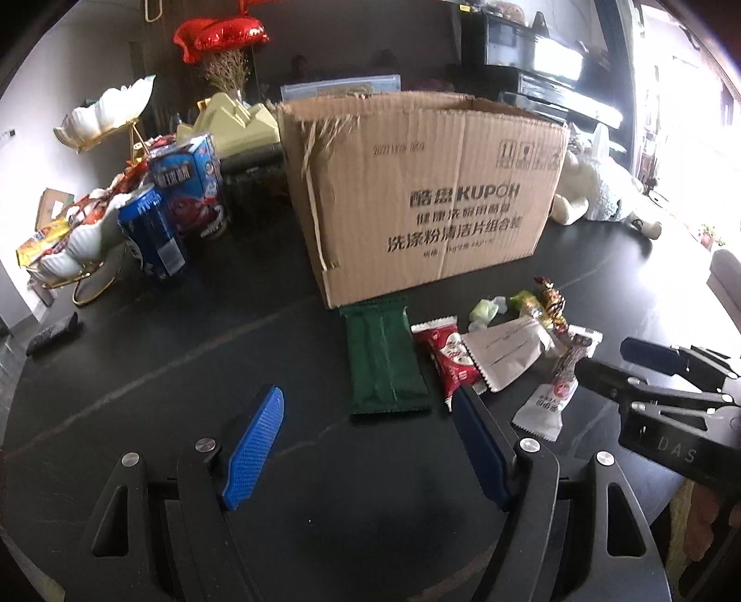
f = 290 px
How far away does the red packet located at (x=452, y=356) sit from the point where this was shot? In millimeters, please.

177 mm

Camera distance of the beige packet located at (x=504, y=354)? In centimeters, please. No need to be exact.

18 cm

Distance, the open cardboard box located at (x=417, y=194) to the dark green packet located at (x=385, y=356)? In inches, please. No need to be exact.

4 in

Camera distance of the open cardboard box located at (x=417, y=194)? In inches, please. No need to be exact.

7 in

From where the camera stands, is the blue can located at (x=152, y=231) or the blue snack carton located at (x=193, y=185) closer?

the blue can

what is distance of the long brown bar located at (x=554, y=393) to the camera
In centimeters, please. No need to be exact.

16 cm

